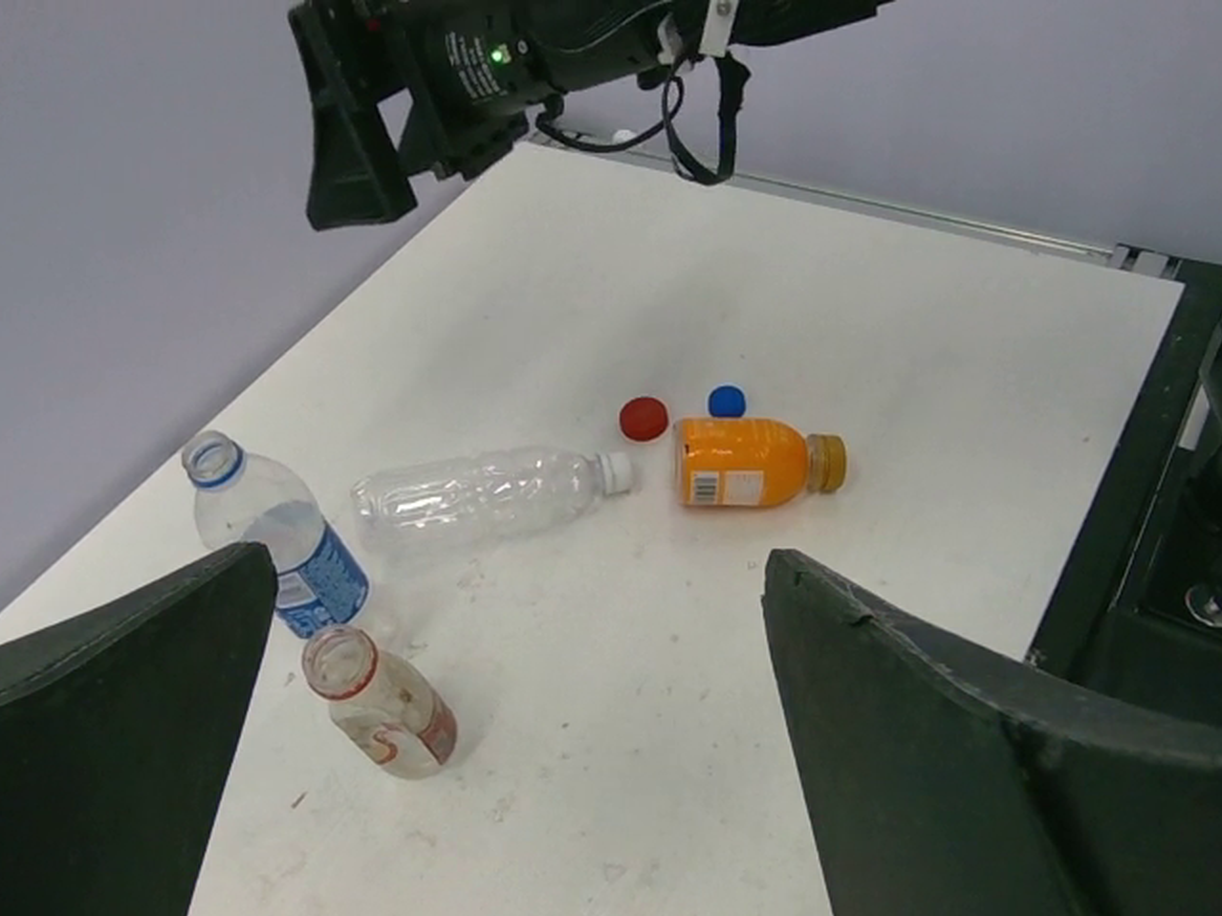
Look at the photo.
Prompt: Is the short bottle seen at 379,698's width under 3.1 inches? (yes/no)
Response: yes

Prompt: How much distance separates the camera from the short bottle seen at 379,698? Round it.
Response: around 18 inches

